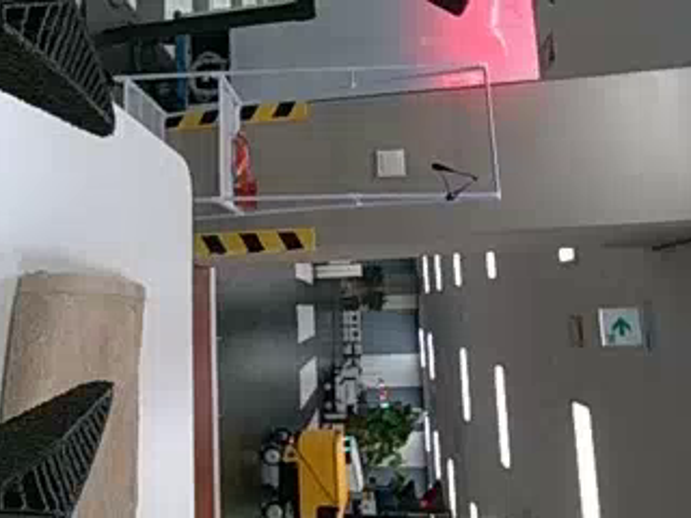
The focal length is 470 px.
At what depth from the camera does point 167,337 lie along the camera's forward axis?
0.508 meters

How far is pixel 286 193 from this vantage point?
2.186 metres

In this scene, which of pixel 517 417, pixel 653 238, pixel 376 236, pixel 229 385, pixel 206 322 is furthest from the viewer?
pixel 517 417

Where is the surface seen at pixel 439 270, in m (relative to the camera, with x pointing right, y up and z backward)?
(2.096, -0.269, -10.835)

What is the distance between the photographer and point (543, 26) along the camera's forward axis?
4.360m

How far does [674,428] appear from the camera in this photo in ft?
9.115

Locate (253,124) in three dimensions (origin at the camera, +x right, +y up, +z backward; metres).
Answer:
(-0.449, 0.657, -2.240)

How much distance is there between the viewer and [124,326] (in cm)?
39.1

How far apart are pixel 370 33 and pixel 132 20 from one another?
1116 mm

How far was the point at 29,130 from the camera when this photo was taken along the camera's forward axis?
0.306 meters

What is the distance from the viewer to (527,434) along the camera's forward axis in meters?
5.393

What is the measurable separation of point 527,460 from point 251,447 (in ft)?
10.593

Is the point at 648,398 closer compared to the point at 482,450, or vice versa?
the point at 648,398

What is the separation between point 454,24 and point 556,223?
3.470 feet

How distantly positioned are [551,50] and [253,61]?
3.104 m

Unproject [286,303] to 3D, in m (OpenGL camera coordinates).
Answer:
(-0.769, -0.566, -5.951)

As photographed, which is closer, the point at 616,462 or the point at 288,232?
the point at 288,232

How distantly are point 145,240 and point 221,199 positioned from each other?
139.8 centimetres

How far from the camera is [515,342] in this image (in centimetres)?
570.9

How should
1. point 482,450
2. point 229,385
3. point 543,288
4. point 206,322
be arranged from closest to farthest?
point 206,322 → point 229,385 → point 543,288 → point 482,450

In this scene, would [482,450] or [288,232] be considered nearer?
[288,232]

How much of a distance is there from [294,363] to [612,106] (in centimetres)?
503.2

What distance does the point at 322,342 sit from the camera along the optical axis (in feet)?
32.163
